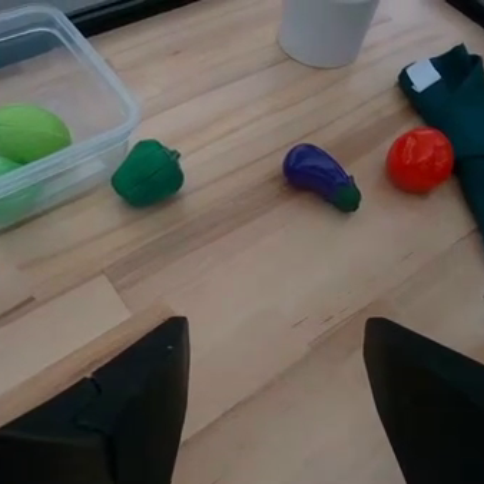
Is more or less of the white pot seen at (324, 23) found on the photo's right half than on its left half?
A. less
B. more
B. more
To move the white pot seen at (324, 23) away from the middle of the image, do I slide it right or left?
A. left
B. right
B. right
